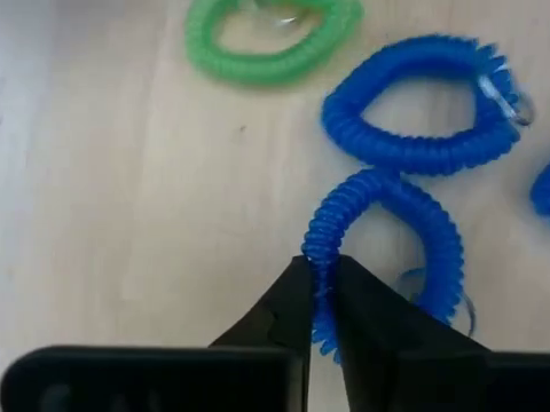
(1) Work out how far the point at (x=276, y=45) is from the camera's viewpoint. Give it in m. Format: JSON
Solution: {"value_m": 0.134}
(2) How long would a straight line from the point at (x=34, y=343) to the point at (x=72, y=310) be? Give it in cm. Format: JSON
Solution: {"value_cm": 2.1}
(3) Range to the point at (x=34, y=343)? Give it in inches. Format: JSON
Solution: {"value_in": 5.7}
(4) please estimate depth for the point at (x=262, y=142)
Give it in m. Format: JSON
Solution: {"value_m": 0.133}
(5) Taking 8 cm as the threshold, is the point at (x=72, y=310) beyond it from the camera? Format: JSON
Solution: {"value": true}
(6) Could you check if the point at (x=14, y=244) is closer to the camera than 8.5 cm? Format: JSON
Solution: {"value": false}
